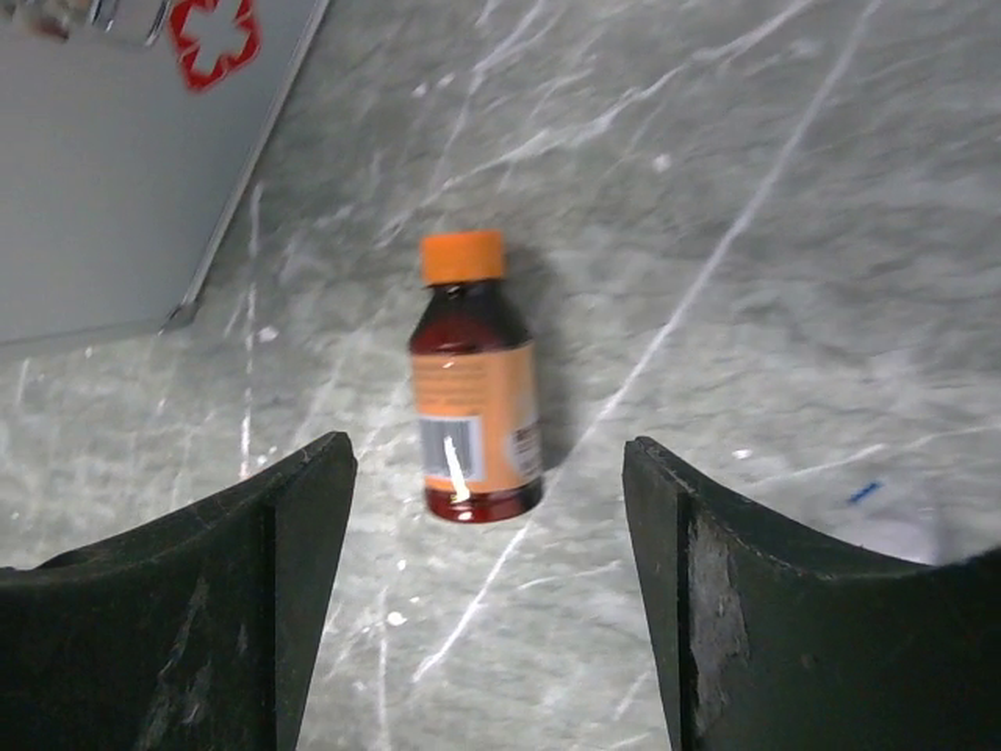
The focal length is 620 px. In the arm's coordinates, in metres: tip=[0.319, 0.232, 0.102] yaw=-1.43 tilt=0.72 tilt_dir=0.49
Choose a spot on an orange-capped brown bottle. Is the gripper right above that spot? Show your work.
Orange-capped brown bottle: at (471, 343)
Spot straight below the gripper: (574, 367)
Gap right in the picture ≈ -0.026 m
Gap up in the picture ≈ 0.015 m
Picture right, in the arm's axes = (cos(yaw), sin(yaw)) = (cos(-1.43), sin(-1.43)) = (0.140, -0.990)
Picture up, in the arm's axes = (-sin(yaw), cos(yaw)) = (0.990, 0.140)
Move = gap right * picture right + gap up * picture up = -0.026 * (0.140, -0.990) + 0.015 * (0.990, 0.140) = (0.011, 0.028) m
Target = tip + move = (0.319, 0.232) + (0.011, 0.028) = (0.330, 0.260) m
Distance to move = sqrt(0.011^2 + 0.028^2) = 0.030 m
Lined up (within 0.02 m)? 0.030 >= 0.02, so no
